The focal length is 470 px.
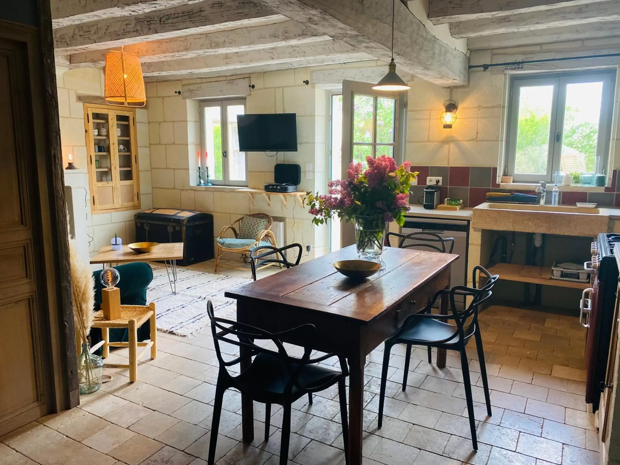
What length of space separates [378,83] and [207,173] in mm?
4196

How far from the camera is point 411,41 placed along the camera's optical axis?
325 cm

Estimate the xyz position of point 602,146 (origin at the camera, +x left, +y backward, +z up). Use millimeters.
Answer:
(-2699, -4335, 793)

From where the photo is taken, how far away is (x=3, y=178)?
237cm

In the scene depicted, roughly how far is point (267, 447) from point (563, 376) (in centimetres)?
206

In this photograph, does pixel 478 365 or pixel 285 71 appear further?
pixel 285 71

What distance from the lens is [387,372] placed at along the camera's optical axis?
109 inches

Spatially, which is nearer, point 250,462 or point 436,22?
point 250,462

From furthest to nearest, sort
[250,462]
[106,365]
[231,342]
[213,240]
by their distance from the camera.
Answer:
[213,240] > [106,365] > [250,462] > [231,342]

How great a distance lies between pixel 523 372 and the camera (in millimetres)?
3183

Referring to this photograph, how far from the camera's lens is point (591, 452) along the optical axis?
2.31 metres

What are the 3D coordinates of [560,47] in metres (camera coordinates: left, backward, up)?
(-2.28, -4.28, 1.69)

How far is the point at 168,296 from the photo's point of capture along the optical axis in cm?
483

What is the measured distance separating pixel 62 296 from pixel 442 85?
12.7 ft

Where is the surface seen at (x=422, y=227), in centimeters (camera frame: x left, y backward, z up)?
(-106, -444, 5)

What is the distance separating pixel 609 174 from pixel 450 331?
9.03ft

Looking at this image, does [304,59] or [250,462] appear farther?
[304,59]

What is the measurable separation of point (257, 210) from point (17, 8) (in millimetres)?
4191

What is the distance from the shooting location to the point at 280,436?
247 centimetres

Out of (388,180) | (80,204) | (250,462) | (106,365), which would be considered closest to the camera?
(250,462)

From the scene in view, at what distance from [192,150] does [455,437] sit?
5.47m

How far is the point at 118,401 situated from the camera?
2.81 meters

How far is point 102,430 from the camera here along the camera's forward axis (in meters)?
2.51
